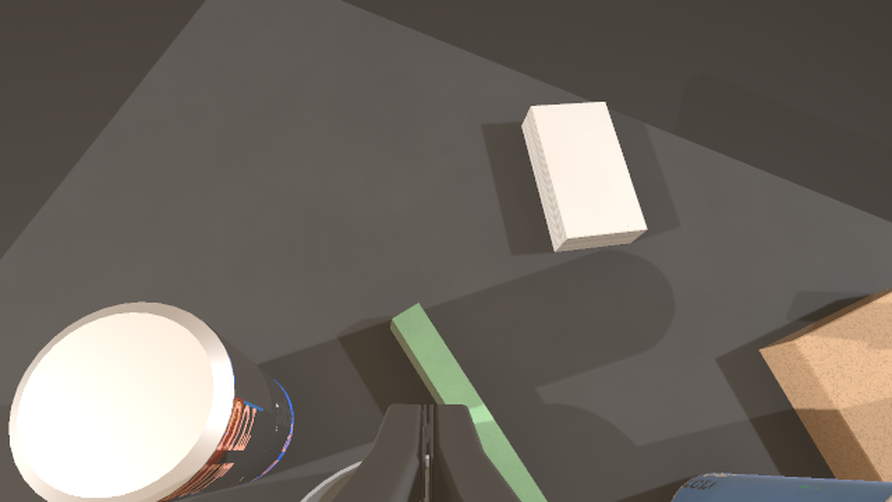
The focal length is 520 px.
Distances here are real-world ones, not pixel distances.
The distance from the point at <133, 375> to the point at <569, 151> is 25.6 cm.
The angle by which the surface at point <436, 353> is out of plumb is 90 deg.
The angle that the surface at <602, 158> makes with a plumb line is 90 deg.
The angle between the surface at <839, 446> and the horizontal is 90 deg.
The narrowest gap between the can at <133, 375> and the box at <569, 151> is 17.0 cm.
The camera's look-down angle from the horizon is 67 deg.
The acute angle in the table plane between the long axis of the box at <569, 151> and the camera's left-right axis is 80 deg.
